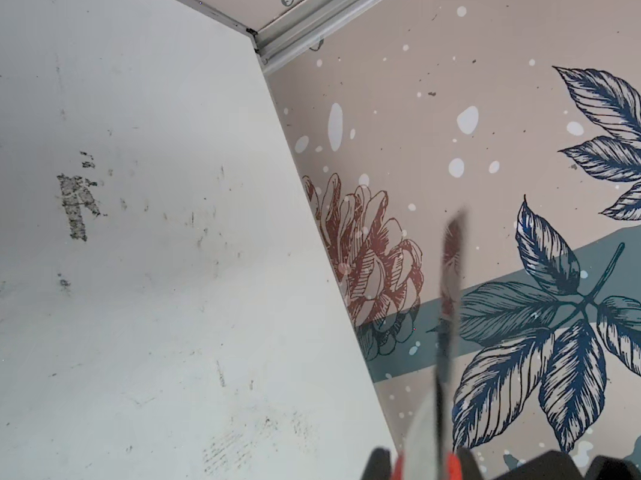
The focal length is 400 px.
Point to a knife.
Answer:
(447,319)

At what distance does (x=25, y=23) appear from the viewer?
35.0 cm

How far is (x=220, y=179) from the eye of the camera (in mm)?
452

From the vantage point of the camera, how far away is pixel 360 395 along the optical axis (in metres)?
0.517

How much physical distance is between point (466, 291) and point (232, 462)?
0.340 metres

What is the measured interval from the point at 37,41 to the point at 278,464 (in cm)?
36.6

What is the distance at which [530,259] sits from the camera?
0.482 meters

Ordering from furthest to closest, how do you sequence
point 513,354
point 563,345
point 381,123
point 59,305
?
point 381,123
point 513,354
point 563,345
point 59,305

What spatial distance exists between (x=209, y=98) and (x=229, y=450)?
33.3 centimetres

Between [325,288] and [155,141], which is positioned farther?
[325,288]

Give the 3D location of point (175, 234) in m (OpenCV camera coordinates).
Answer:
(-0.117, -0.005, 0.386)

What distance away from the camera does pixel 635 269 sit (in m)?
0.413

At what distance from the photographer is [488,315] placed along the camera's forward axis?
0.521 meters

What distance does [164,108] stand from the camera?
0.427 meters

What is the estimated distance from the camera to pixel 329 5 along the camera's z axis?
1.934 feet

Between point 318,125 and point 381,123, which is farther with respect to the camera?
point 318,125

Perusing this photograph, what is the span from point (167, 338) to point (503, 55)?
47.0 cm

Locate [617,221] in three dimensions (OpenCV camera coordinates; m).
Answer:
(0.355, -0.021, 0.419)
